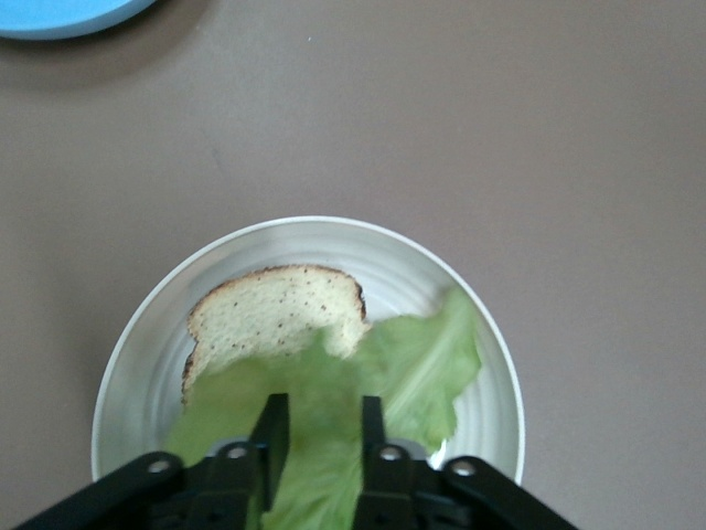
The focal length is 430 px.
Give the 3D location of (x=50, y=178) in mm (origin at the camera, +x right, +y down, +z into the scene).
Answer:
(-178, -52, 246)

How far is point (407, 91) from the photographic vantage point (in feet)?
0.898

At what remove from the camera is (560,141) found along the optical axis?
10.65 inches

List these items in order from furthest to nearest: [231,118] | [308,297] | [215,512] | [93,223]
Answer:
[231,118]
[93,223]
[308,297]
[215,512]

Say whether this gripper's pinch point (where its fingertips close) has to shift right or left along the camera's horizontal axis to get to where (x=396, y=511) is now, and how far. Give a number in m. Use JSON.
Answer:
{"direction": "right", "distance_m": 0.019}

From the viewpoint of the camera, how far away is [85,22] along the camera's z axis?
10.00 inches

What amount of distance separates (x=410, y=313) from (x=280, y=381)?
0.268 ft

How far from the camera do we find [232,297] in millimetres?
218

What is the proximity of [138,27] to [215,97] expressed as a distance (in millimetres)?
76

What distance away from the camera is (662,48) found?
293 mm

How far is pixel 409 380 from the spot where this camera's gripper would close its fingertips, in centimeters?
3.7

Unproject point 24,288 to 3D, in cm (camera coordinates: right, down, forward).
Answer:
(-18.0, 1.2, 23.0)

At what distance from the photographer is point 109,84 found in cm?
26.4

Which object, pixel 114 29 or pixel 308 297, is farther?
pixel 114 29

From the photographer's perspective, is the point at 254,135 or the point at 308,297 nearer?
the point at 308,297

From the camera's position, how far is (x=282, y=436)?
0.482 feet

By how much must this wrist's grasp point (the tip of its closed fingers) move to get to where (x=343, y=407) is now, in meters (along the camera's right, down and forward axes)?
(0.006, -0.005, 0.000)

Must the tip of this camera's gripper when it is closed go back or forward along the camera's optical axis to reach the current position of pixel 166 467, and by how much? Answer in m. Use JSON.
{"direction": "back", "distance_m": 0.055}

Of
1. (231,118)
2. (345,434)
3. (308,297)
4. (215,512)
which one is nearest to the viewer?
(215,512)

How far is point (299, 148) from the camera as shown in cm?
26.0

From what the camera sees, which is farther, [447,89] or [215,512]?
[447,89]

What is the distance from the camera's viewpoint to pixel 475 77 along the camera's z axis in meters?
0.279

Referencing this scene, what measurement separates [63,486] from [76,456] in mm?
14

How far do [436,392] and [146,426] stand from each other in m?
0.136

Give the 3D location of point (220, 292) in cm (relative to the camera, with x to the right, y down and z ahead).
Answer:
(-6.9, 1.3, 21.8)

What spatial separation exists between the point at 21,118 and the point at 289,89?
0.531ft

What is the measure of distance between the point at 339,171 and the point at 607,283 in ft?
0.564
